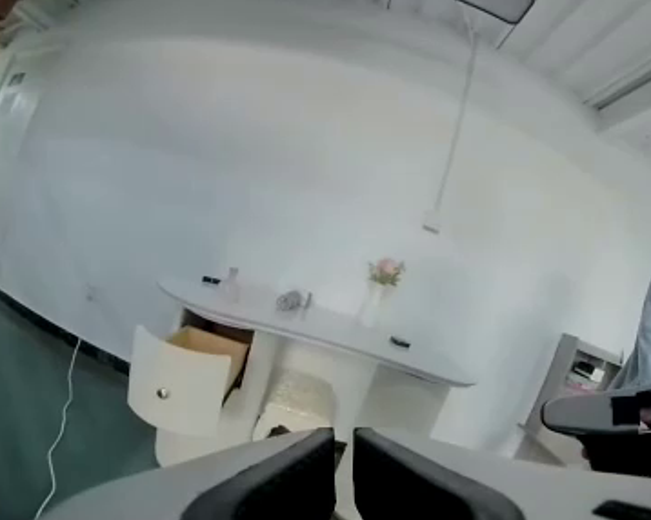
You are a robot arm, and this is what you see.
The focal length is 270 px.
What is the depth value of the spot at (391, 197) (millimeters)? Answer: approx. 1323 mm
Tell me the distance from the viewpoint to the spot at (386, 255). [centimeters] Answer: approx. 131.2 cm
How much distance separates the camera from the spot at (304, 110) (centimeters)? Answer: approx. 135.9 cm
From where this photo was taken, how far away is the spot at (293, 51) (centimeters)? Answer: approx. 137.8 cm
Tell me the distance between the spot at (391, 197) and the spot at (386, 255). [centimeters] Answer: approx. 28.9 cm
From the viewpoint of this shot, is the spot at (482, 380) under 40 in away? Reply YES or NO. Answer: NO
